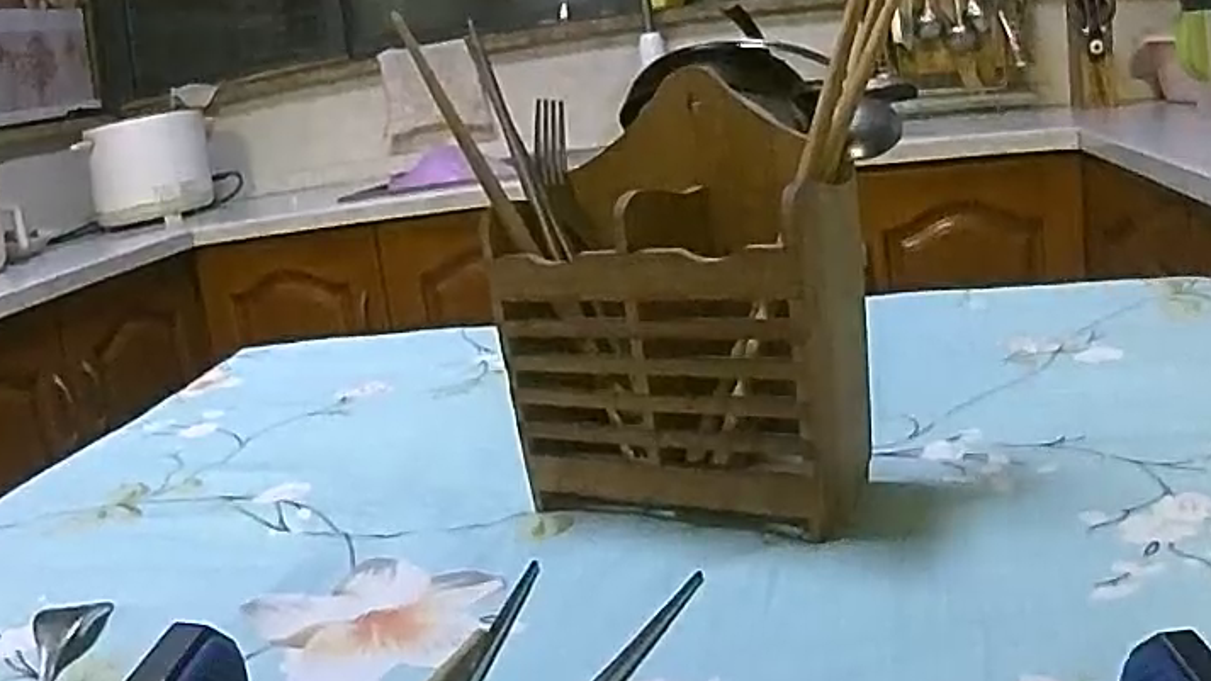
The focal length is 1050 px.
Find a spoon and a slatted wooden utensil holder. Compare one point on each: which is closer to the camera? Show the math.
Spoon: at (63, 632), depth: about 36.4 cm
Slatted wooden utensil holder: at (697, 371), depth: about 41.0 cm
Compare the depths: 36.4 < 41.0
Closer to the camera: spoon
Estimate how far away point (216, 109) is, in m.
2.169
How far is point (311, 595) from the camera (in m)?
0.398
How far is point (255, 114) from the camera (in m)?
2.161
